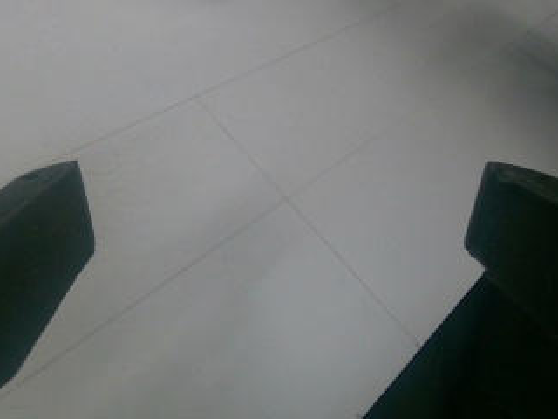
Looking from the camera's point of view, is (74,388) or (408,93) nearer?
(74,388)

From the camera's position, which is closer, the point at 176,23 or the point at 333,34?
the point at 176,23

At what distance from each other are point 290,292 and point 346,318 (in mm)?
33

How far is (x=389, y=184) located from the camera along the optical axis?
25.4cm

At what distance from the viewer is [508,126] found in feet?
1.026

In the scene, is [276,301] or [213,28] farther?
[213,28]

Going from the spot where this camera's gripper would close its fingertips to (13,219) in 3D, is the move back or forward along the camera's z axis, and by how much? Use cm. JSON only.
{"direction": "back", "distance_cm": 4.8}

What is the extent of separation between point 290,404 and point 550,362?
5.99 inches

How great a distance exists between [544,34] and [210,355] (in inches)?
17.52

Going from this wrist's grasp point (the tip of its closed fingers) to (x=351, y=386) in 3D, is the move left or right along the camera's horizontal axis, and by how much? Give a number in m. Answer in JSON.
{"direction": "right", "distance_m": 0.038}

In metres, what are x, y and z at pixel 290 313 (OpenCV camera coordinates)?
(0.006, 0.054, 0.196)

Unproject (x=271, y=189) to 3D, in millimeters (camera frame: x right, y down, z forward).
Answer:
(-5, -12, 229)

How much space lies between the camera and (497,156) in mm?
293

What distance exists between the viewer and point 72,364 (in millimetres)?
159

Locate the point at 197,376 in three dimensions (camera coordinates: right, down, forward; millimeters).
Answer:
(-37, 76, 171)

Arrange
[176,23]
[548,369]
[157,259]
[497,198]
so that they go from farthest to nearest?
1. [176,23]
2. [548,369]
3. [157,259]
4. [497,198]

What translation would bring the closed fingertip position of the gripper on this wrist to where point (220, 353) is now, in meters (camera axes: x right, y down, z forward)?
(-0.026, 0.073, 0.070)

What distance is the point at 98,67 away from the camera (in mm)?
239

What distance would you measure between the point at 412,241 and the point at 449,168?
0.236 feet

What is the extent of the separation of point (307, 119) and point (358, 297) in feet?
0.406

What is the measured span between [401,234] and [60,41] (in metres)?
0.255

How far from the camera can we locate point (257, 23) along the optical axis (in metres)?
0.296

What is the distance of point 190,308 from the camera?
0.184 metres

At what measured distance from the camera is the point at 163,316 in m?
0.179

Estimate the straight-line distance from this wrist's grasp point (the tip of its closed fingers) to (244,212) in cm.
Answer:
11.1

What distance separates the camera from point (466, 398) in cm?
20.3

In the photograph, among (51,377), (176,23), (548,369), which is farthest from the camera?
(176,23)
